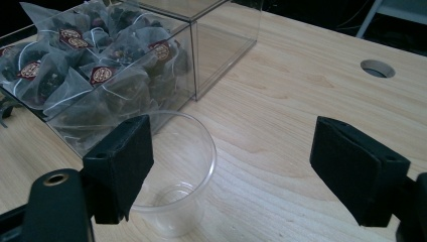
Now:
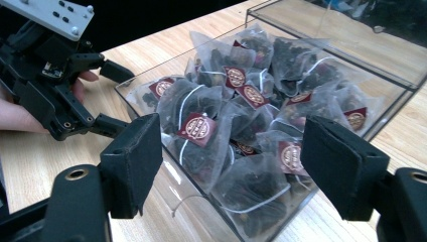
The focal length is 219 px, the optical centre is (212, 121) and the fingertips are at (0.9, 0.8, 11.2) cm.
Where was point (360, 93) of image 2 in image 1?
[164, 32]
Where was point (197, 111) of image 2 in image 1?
[34, 60]
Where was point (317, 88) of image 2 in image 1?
[123, 30]
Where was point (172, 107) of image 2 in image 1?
[11, 60]
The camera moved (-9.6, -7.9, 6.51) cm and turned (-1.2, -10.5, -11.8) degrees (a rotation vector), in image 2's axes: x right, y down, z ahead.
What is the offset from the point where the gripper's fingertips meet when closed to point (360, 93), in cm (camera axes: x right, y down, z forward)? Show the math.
In image 1: (164, 32)
Lens distortion: small
Without the rotation = (164, 32) rotated by (1.2, 10.5, 11.8) degrees = (224, 24)
Parallax in x = 224 - 360 = -136 px
Pixels from centre = 224 - 212 = 12 px
Depth = (focal length × move right - pixels from centre × move ahead) / parallax = (219 × (-9.6) - 12 × 6.51) / (-136) = (-2102.4 - 78.12) / (-136) = -2180.52 / (-136) = 16.0 cm
Right of the camera = (x - centre x) × depth / focal length = (360 - 212) × 16.0 / 219 = 10.8 cm
Down from the camera = (y - centre y) × depth / focal length = (93 - 121) × 16.0 / 219 = -2.0 cm
Offset = (right, down, depth) - fingertips = (10.8, -2.0, 16.0) - (0.9, 0.8, 11.2) = (9.9, -2.8, 4.8) cm
Between the fingers? no
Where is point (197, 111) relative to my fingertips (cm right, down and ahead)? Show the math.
In image 1: (34, 60)
Lens distortion: small
Without the rotation = (34, 60) rotated by (1.2, 10.5, 11.8) degrees = (106, 35)
Parallax in x = 106 - 197 = -91 px
Pixels from centre = 106 - 212 = -106 px
Depth = (focal length × move right - pixels from centre × move ahead) / parallax = (219 × (-9.6) - (-106) × 6.51) / (-91) = (-2102.4 - (-690.06)) / (-91) = -1412.34 / (-91) = 15.5 cm
Right of the camera = (x - centre x) × depth / focal length = (197 - 212) × 15.5 / 219 = -1.1 cm
Down from the camera = (y - centre y) × depth / focal length = (111 - 121) × 15.5 / 219 = -0.7 cm
Offset = (right, down, depth) - fingertips = (-1.1, -0.7, 15.5) - (0.9, 0.8, 11.2) = (-2.0, -1.5, 4.3) cm
Between the fingers? no
